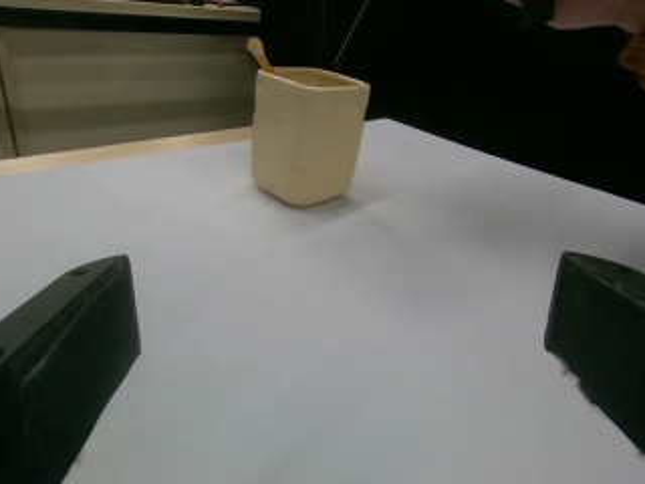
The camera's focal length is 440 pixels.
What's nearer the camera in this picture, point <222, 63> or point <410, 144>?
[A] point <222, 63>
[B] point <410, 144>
[B]
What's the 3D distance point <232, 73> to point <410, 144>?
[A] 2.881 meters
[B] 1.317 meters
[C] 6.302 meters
[B]
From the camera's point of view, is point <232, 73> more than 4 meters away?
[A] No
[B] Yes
[A]
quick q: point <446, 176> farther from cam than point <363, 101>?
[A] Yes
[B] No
[A]
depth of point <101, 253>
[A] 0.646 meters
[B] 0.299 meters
[B]
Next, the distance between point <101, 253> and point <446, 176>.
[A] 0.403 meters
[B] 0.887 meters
[A]
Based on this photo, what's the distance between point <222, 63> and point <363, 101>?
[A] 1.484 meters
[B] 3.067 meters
[A]
